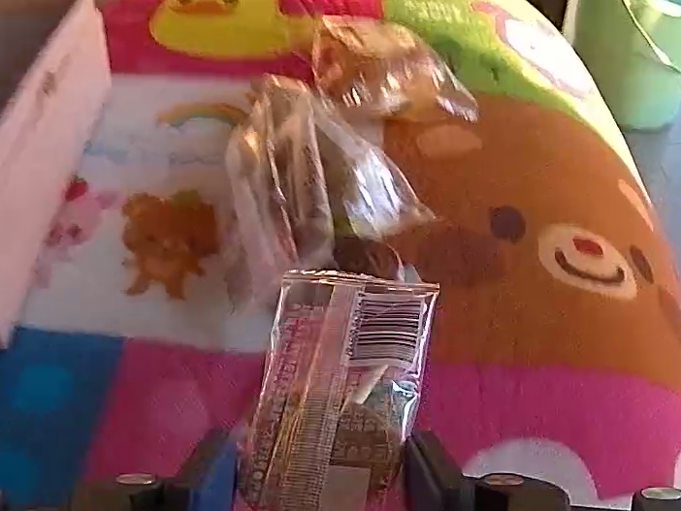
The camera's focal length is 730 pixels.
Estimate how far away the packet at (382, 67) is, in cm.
37.8
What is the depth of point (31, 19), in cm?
37.1
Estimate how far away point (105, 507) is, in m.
0.085
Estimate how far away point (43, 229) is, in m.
0.302
